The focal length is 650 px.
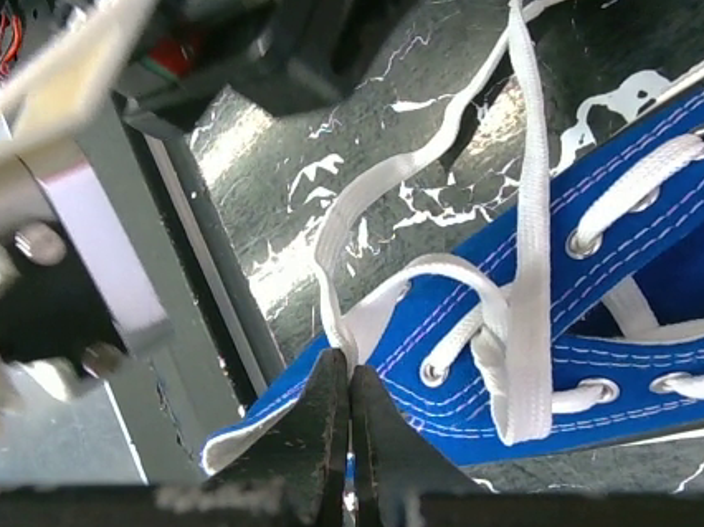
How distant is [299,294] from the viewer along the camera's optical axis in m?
0.297

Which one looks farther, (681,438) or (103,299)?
(681,438)

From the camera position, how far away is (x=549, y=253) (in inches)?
6.08

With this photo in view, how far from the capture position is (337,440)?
0.319 feet

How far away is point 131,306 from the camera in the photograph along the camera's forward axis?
0.108m

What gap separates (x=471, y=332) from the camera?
16.5 cm

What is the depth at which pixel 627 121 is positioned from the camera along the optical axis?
0.193 meters

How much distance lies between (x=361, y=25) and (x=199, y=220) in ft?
0.821

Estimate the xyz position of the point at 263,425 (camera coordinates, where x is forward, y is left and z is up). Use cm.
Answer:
(21.3, 2.9, -5.4)

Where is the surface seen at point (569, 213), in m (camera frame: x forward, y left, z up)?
(0.159, -0.053, 0.012)

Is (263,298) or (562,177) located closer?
(562,177)

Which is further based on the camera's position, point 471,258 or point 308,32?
point 471,258

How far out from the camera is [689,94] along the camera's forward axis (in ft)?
0.505

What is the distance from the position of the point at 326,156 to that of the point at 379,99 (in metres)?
0.035

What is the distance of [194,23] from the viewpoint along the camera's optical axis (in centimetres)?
10.5

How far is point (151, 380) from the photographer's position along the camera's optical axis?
38.6 centimetres

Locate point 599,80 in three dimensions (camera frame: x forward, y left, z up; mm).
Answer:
(197, -75, 55)

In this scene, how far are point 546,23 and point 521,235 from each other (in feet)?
0.276

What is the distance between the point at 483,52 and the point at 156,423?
0.288 m

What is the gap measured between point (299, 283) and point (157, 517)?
26.3 centimetres

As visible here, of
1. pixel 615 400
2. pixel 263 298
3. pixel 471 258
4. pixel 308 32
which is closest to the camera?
pixel 308 32

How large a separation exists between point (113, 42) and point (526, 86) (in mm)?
122

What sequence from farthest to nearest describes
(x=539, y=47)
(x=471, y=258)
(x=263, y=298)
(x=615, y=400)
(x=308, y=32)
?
(x=263, y=298), (x=539, y=47), (x=471, y=258), (x=615, y=400), (x=308, y=32)
